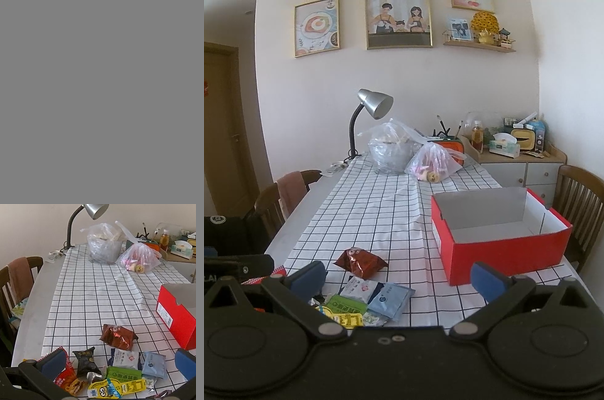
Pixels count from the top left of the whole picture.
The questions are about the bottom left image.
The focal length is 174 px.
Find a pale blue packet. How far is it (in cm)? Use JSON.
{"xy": [153, 364], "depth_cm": 38.5}
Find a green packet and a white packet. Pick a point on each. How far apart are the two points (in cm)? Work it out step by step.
Green packet: pixel (123, 373), depth: about 36.2 cm
White packet: pixel (126, 358), depth: about 40.4 cm
Difference in the image plane: about 2.4 cm
Depth difference = 40.4 - 36.2 = 4.2 cm
Straight-line distance = sqrt(difference in the image plane^2 + depth difference^2) = sqrt(2.4^2 + 4.2^2) = 4.8 cm
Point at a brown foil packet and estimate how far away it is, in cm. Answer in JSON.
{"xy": [118, 336], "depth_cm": 42.3}
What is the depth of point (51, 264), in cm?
90.5
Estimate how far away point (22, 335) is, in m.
0.440
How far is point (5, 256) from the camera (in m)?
1.086
